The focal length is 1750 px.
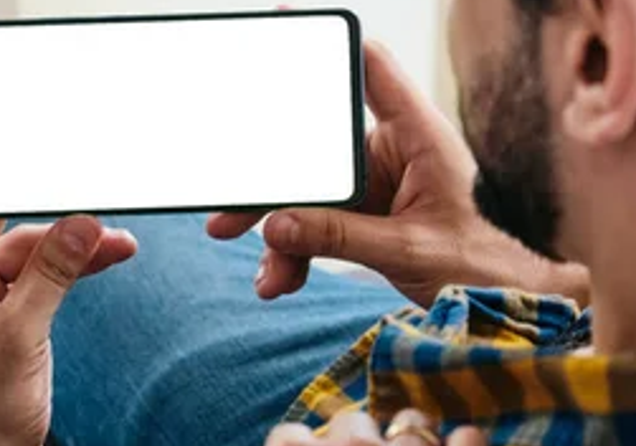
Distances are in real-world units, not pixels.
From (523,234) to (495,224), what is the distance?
17mm

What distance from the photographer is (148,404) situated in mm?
961

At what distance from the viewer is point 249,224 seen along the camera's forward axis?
3.28ft

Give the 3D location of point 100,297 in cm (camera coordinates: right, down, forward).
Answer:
(-13, 4, 104)

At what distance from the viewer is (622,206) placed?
2.27 feet

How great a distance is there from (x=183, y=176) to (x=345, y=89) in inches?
3.8

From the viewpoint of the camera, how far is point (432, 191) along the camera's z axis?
3.15 ft

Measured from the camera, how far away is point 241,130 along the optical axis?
909 mm

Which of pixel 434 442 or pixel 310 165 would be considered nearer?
pixel 434 442

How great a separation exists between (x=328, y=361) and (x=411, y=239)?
0.08 metres

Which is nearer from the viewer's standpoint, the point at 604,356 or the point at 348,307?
the point at 604,356

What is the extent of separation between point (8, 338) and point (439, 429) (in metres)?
0.24

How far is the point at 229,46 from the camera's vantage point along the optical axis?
909 millimetres

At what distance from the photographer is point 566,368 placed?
2.23 feet

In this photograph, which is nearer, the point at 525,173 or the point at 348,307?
the point at 525,173

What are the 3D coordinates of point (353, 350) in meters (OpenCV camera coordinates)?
(0.02, 0.06, 0.86)

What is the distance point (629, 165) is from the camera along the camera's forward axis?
0.68 meters

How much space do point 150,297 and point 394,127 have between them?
0.18 m

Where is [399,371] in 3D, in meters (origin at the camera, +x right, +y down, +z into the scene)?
(0.03, 0.06, 0.76)

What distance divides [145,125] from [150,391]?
0.15 metres

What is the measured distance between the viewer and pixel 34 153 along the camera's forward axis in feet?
2.98
